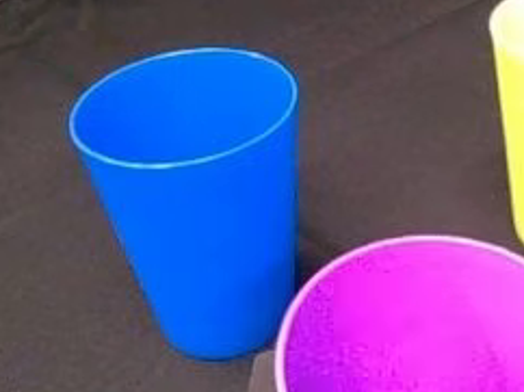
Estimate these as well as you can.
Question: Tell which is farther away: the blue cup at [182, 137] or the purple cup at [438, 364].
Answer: the blue cup

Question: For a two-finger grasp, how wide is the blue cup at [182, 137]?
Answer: 5.3 cm

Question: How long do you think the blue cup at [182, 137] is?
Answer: 9.3 cm

